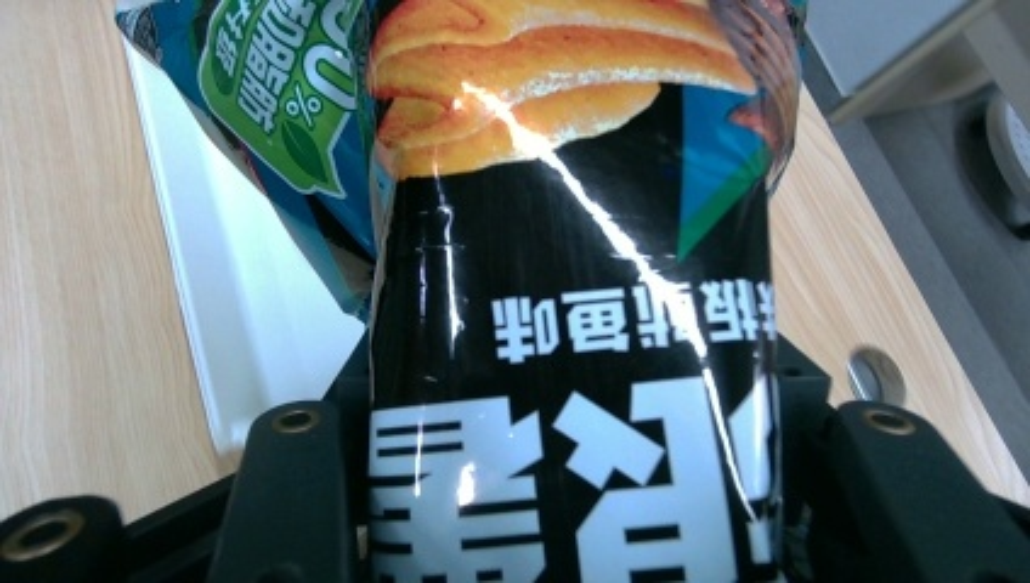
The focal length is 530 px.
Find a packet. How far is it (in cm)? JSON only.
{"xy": [584, 127], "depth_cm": 6.4}
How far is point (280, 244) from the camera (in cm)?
27.2
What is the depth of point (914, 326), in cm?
38.6
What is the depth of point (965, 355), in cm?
125.7
